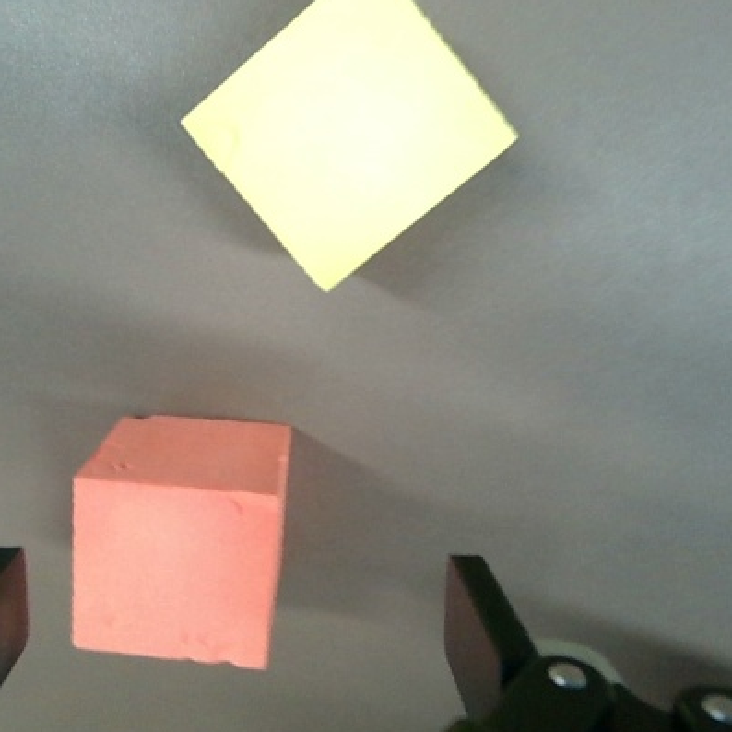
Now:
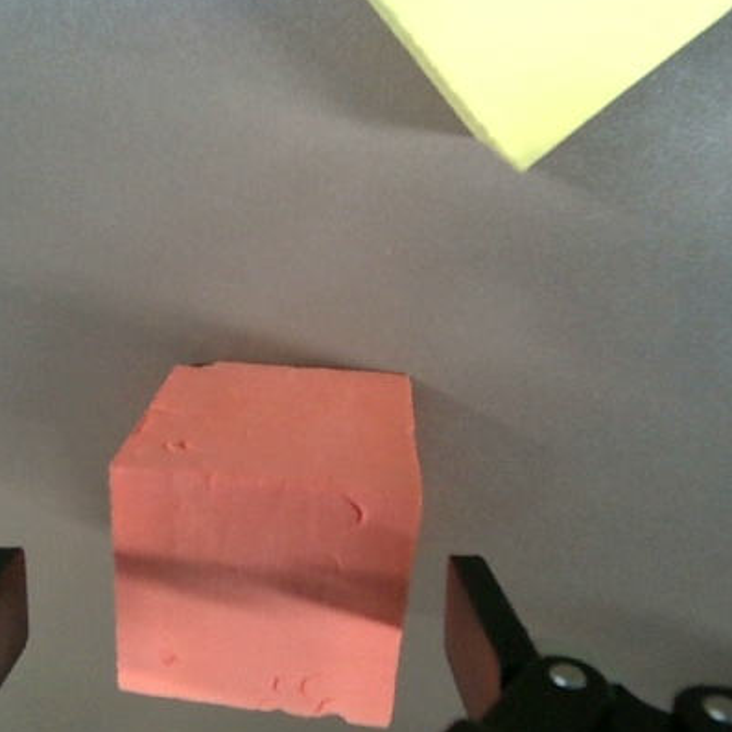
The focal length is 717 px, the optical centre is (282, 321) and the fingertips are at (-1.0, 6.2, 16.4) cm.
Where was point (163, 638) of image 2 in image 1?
[105, 605]
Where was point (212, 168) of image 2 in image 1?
[151, 278]
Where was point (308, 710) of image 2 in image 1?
[208, 658]
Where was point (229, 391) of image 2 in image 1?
[160, 434]
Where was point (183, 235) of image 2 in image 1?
[129, 323]
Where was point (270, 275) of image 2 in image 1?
[190, 353]
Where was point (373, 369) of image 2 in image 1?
[265, 421]
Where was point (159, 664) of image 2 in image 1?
[103, 626]
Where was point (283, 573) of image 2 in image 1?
[189, 554]
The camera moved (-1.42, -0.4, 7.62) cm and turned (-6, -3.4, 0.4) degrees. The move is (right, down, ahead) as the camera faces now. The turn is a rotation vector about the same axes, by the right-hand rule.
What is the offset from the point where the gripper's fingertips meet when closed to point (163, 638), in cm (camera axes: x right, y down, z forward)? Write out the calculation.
Same point in image 1: (105, 605)
Lens distortion: small
Without the rotation = (105, 605) rotated by (6, 3.4, -0.4) degrees = (156, 519)
Disparity in y = 519 - 638 = -119 px
Pixels from centre = 519 - 321 = 198 px
Depth = (focal length * move down - pixels from centre * move ahead) / disparity = (717 * (-0.4) - 198 * 7.62) / (-119) = (-286.8 - 1508.76) / (-119) = -1795.56 / (-119) = 15.1 cm
Right of the camera = (x - centre x) * depth / focal length = (163 - 282) * 15.1 / 717 = -2.5 cm
Down from the camera = (y - centre y) * depth / focal length = (638 - 321) * 15.1 / 717 = 6.7 cm
From the fingertips = (right, down, depth) - fingertips = (-2.5, 6.7, 15.1) - (-1.0, 6.2, 16.4) = (-1.5, 0.5, -1.3) cm
Between the fingers? yes
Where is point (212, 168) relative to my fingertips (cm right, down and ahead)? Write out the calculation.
Same point in image 1: (151, 278)
Lens distortion: small
Without the rotation = (151, 278) rotated by (6, 3.4, -0.4) degrees = (193, 203)
Disparity in y = 203 - 168 = 35 px
Pixels from centre = 203 - 321 = -118 px
Depth = (focal length * move down - pixels from centre * move ahead) / disparity = (717 * (-0.4) - (-118) * 7.62) / 35 = (-286.8 - (-899.16)) / 35 = 612.36 / 35 = 17.5 cm
Right of the camera = (x - centre x) * depth / focal length = (212 - 282) * 17.5 / 717 = -1.7 cm
Down from the camera = (y - centre y) * depth / focal length = (168 - 321) * 17.5 / 717 = -3.7 cm
From the fingertips = (right, down, depth) - fingertips = (-1.7, -3.7, 17.5) - (-1.0, 6.2, 16.4) = (-0.7, -9.9, 1.1) cm
Between the fingers? no
